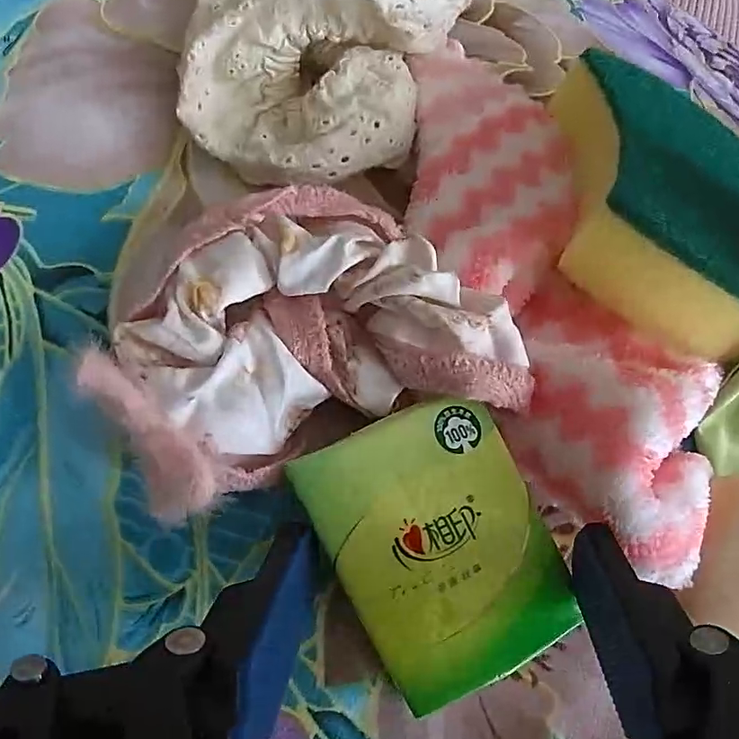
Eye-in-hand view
Prompt: Jaw opening for the flat rectangular tissue pack near (440,548), in centimetres? Format: JSON
Response: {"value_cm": 4.4}

Prompt: The flat rectangular tissue pack near (440,548) — depth, in centimetres? Format: JSON
Response: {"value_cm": 11.3}

Prompt: The yellow sponge near (668,226) is how far from the camera, in centimetres? Format: JSON
Response: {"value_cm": 11.3}

